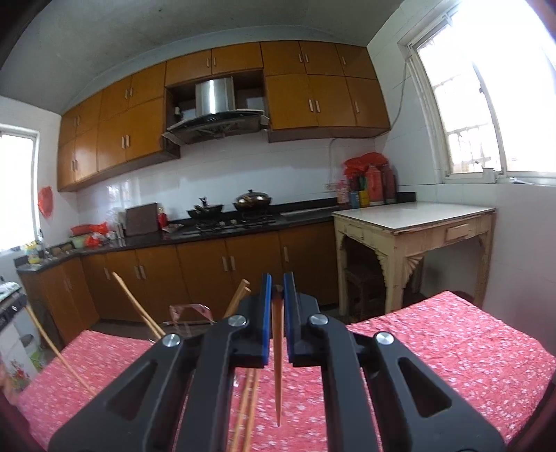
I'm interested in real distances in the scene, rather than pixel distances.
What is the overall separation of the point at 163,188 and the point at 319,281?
1.642m

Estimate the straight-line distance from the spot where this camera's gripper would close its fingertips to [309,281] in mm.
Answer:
1435

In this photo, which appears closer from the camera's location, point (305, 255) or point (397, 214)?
point (397, 214)

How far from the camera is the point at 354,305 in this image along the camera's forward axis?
1.402 meters

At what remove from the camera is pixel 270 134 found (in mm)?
1662

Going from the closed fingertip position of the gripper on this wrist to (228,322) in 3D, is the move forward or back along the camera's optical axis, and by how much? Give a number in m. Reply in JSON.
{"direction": "back", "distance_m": 0.053}

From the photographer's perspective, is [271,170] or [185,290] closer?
[185,290]

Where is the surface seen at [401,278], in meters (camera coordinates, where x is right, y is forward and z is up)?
(0.476, 0.702, -0.198)

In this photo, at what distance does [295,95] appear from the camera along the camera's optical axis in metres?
1.488

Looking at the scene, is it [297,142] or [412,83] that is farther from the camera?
[297,142]

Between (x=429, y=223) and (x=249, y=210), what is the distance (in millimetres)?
1246

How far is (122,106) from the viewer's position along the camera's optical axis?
1.356 metres

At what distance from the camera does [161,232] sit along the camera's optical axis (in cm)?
173.9

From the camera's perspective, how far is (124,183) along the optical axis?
5.926 ft

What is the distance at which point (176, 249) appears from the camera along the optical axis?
1.387m

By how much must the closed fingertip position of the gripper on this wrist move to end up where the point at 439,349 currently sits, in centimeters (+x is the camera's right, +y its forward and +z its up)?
(33.7, 16.2, -21.8)

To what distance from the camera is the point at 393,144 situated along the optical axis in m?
1.635

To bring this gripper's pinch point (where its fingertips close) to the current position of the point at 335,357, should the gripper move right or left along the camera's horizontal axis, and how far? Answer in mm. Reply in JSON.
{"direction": "right", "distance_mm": 17}

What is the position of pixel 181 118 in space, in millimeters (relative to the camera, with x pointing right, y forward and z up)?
(-941, 1763, 1067)

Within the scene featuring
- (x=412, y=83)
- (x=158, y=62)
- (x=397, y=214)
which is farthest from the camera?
(x=158, y=62)

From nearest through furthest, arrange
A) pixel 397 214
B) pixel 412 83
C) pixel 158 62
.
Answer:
1. pixel 397 214
2. pixel 412 83
3. pixel 158 62

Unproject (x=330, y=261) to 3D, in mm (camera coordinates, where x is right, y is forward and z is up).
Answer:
(382, 1490, -246)

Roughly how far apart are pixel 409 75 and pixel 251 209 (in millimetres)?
1683

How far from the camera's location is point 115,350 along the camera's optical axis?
0.375 m

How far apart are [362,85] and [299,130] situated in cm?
79.4

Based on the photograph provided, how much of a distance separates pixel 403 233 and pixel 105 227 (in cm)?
251.8

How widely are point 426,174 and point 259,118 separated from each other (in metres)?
1.367
